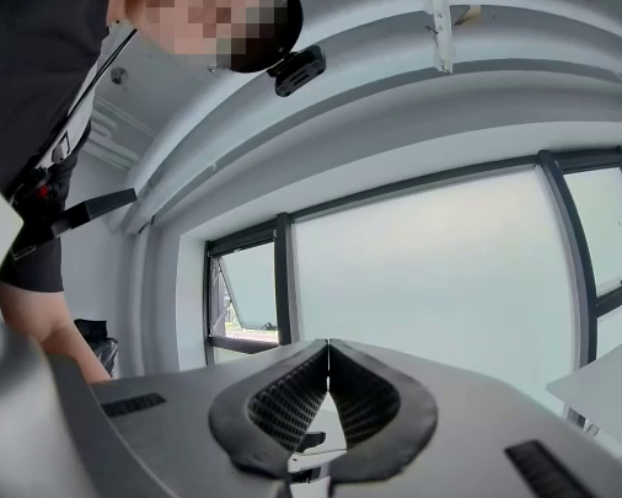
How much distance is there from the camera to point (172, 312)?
1299mm

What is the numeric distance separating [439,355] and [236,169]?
1.55 metres

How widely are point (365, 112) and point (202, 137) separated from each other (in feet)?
2.73

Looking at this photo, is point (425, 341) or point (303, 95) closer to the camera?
point (303, 95)

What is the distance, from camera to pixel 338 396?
93 mm

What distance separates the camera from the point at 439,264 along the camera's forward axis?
0.80 metres

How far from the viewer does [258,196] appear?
39.03 inches

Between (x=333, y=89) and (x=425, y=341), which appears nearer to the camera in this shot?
(x=333, y=89)

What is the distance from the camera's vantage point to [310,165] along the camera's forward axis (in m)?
0.85

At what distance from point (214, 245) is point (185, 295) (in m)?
0.50

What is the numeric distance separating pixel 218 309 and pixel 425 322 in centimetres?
161.0

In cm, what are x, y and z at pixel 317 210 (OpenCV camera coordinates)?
(4.0, -23.5, 112.9)

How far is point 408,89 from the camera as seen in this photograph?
1.922 ft

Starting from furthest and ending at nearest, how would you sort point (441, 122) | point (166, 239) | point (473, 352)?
point (166, 239) → point (473, 352) → point (441, 122)

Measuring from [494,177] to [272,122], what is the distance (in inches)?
46.58

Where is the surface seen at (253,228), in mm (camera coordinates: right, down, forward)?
(-429, -155, 1368)

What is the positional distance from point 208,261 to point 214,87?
137.8 centimetres

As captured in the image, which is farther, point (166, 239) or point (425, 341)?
point (166, 239)

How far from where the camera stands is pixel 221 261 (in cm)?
164.8

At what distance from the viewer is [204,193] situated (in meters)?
1.30

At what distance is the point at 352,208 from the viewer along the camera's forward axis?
1.07 meters

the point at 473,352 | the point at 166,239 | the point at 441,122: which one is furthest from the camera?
the point at 166,239

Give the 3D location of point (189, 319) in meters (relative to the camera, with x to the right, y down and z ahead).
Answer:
(-0.994, 0.568, 1.348)
